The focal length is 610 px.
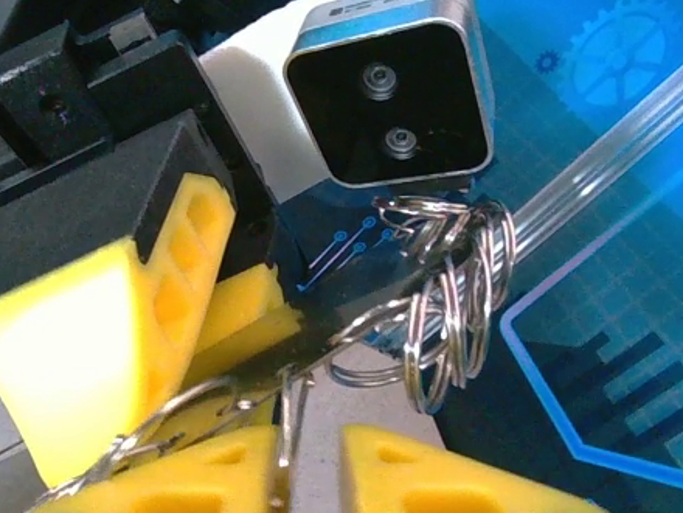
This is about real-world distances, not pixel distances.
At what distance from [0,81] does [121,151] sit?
3.5 centimetres

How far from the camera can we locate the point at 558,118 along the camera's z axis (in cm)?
79.6

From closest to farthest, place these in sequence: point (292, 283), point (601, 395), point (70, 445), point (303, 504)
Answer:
point (70, 445), point (292, 283), point (303, 504), point (601, 395)

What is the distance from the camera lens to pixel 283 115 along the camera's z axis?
0.161 m

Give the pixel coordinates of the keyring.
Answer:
(452, 291)

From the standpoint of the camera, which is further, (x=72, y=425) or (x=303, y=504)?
(x=303, y=504)

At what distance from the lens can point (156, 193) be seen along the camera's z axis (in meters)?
0.109

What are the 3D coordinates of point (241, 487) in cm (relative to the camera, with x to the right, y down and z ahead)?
(-1.2, 2.7, 7.1)

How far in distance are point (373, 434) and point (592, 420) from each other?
72.5 centimetres

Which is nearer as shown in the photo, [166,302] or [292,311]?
[166,302]

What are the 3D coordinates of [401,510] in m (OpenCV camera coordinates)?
(0.006, 0.027, 0.068)

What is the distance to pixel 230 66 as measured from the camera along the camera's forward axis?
0.508 ft

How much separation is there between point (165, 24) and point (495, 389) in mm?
740

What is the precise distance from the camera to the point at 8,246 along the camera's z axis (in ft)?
0.369

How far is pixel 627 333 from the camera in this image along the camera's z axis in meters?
0.746

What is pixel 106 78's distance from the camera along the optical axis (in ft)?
0.427

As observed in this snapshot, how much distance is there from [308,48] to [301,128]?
0.114 feet

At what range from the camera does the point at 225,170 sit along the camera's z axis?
142 mm
